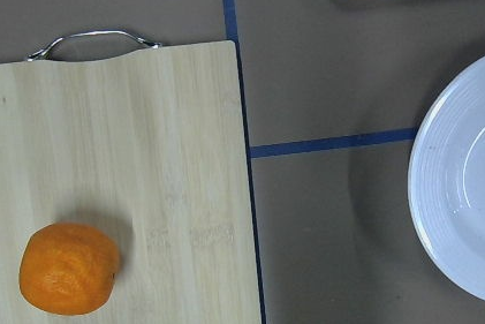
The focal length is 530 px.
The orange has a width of 2.8 inches.
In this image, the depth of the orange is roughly 15.8 inches.
